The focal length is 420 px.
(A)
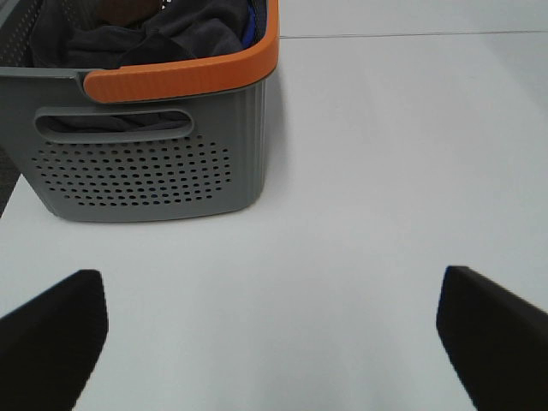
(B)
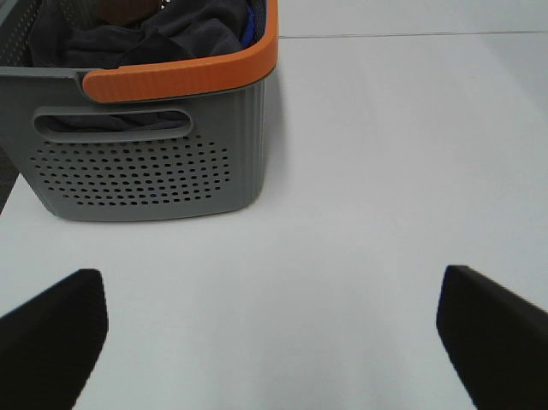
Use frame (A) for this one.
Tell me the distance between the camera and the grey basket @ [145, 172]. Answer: About 37.9 cm.
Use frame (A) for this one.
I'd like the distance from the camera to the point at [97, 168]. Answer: About 37.0 cm.
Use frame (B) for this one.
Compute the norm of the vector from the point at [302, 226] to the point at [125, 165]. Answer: About 18.5 cm.
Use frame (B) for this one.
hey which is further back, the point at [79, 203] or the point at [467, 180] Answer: The point at [467, 180].
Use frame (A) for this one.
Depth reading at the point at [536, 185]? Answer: About 48.4 cm.
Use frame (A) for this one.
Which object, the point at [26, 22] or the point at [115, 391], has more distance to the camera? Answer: The point at [26, 22].
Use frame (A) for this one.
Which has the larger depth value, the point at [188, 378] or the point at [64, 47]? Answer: The point at [64, 47].
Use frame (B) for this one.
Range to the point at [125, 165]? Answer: About 37.1 cm.
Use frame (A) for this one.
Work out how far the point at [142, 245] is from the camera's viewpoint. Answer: About 42.6 cm.
